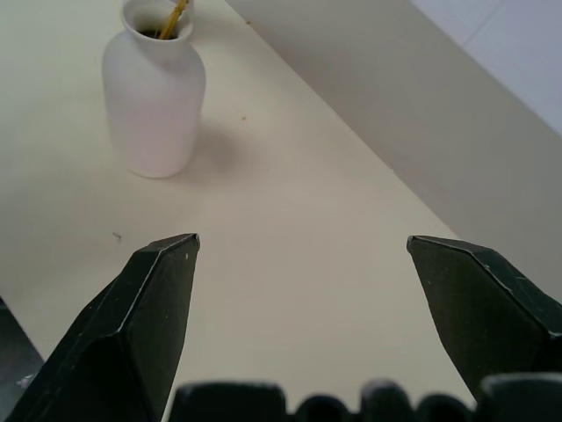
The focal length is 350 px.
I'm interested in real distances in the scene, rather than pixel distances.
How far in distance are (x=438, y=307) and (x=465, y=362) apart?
0.049 ft

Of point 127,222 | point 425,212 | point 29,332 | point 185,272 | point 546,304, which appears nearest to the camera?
point 546,304

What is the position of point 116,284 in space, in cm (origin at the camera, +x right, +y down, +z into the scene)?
(-3.1, 1.4, 6.7)

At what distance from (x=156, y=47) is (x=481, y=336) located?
24.3 cm

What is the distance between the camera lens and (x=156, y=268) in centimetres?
7.2

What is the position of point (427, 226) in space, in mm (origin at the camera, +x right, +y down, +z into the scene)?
(198, 21, 452)

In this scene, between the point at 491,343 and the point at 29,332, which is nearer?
the point at 491,343

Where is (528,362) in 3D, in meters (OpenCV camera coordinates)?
(0.045, 0.027, 0.061)

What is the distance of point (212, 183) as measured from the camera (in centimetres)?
36.3

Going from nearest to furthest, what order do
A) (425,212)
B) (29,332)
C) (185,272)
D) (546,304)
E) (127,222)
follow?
(546,304) → (185,272) → (29,332) → (127,222) → (425,212)

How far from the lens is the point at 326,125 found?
1.560ft

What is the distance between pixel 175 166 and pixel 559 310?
31.2 cm

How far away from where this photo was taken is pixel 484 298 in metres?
0.071

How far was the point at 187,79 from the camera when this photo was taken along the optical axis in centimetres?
25.9

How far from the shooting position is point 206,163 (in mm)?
371

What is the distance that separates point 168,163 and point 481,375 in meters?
0.296

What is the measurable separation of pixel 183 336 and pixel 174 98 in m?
0.212

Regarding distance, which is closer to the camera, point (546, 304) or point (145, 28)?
point (546, 304)

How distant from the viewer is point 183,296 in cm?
9.0

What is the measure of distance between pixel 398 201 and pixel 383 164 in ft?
0.192

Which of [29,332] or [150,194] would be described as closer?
[29,332]

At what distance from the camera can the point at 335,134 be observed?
0.473 m

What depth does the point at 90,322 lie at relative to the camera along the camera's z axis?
0.060m
